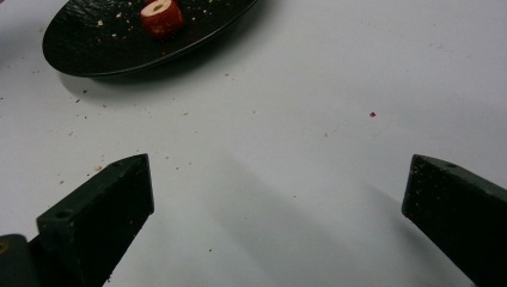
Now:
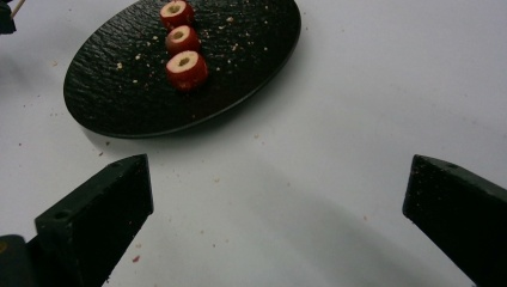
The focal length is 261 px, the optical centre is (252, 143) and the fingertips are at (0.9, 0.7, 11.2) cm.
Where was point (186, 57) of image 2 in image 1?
[160, 4]
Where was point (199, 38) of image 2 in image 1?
out of view
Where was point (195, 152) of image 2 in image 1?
[167, 92]
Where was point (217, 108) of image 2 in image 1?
[187, 43]
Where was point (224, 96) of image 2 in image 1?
[195, 36]
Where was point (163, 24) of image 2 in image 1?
out of view
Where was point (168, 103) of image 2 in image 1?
[142, 50]
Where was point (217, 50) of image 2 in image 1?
[194, 4]
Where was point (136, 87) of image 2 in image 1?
[115, 40]
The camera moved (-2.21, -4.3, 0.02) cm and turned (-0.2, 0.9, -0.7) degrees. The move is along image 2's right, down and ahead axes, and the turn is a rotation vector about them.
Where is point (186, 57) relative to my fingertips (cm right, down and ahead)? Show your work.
Same point in image 1: (160, 4)
Lens distortion: small
Corrected for the turn = (160, 4) rotated by (0.2, -0.9, 0.7) degrees = (157, 1)
Disparity in y = 1 - 57 = -56 px
Pixels from centre = 1 - 143 = -142 px
Depth = (focal length · move down - pixels from centre · move ahead) / disparity = (261 · (-4.3) - (-142) · 0.02) / (-56) = (-1122.3 - (-2.84)) / (-56) = -1119.46 / (-56) = 20.0 cm
Right of the camera = (x - centre x) · depth / focal length = (186 - 252) · 20.0 / 261 = -5.1 cm
Down from the camera = (y - centre y) · depth / focal length = (57 - 143) · 20.0 / 261 = -6.6 cm
From the fingertips = (right, down, depth) - fingertips = (-5.1, -6.6, 20.0) - (0.9, 0.7, 11.2) = (-6.0, -7.3, 8.8) cm
Is that point where the fingertips would close? no
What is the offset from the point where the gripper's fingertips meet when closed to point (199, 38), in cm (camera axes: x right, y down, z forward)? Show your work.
Same point in image 1: out of view, so can't triangulate
Depth by eye ≈ 24.2 cm
Right of the camera = (x - centre x) · depth / focal length = (199 - 252) · 24.2 / 261 = -4.9 cm
Down from the camera = (y - centre y) · depth / focal length = (38 - 143) · 24.2 / 261 = -9.7 cm
From the fingertips = (right, down, depth) - fingertips = (-4.9, -9.7, 24.2) - (0.9, 0.7, 11.2) = (-5.8, -10.4, 13.0) cm
Is that point where the fingertips would close? no
